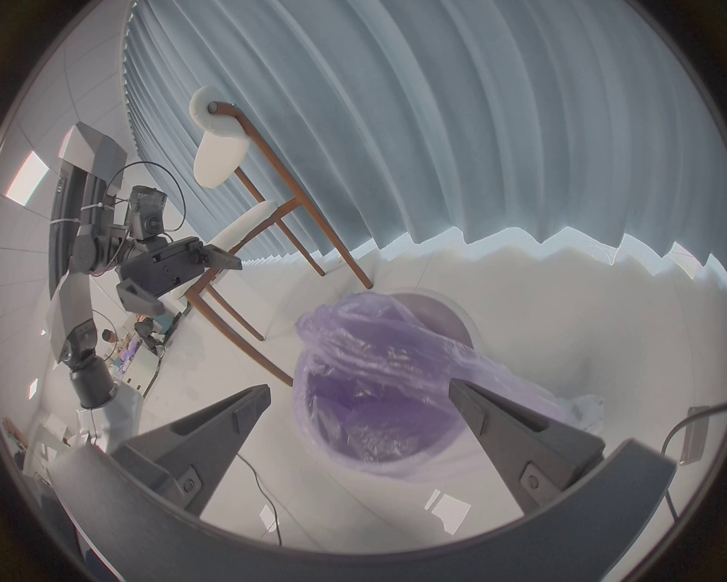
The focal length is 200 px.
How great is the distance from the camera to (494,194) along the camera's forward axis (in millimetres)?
453

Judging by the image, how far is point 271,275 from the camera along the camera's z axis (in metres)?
1.37

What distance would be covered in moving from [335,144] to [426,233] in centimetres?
43.5

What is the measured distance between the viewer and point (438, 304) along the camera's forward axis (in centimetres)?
23.1

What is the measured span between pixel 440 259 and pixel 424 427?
559 millimetres

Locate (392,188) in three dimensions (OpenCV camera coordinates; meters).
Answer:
(0.091, -0.315, 0.563)

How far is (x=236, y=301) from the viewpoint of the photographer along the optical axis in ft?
4.69

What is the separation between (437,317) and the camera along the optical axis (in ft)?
0.76

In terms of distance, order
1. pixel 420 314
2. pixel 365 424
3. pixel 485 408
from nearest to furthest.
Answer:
pixel 485 408
pixel 365 424
pixel 420 314

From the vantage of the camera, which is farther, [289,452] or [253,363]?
[253,363]

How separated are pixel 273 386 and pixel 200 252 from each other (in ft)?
1.82

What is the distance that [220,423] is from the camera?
5.0cm

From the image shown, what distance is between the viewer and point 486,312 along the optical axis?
1.360 feet

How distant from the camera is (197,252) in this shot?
19.6 cm

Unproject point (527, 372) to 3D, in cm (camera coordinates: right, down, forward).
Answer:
(31.5, 15.5, 28.7)

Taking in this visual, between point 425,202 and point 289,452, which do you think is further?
point 425,202

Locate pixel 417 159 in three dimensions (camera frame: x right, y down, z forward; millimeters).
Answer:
(160, -387, 500)

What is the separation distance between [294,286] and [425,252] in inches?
27.87

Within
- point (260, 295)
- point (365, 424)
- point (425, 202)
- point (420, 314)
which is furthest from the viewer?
point (260, 295)

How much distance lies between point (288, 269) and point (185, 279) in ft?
3.61

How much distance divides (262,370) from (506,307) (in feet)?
2.73

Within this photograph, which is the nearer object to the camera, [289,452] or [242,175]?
[289,452]

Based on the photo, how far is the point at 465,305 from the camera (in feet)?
1.50
